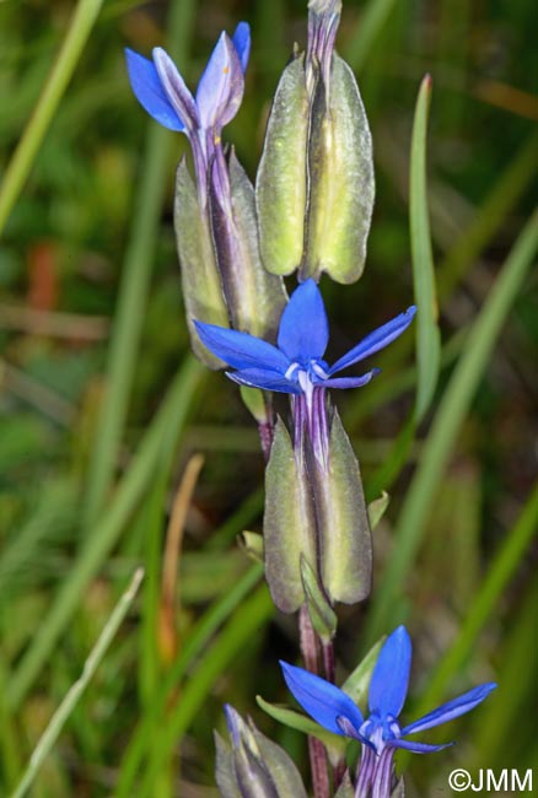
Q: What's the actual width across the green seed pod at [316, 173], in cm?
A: Just about 0.9 cm.
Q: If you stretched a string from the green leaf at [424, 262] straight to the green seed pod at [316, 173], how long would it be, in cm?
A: Looks like 2.8 cm.
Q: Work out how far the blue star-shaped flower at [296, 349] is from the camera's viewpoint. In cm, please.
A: Its depth is about 13.4 cm.
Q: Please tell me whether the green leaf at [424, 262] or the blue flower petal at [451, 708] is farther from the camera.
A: It would be the green leaf.
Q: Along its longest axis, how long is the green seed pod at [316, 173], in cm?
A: I make the green seed pod at [316, 173] about 1.9 cm.
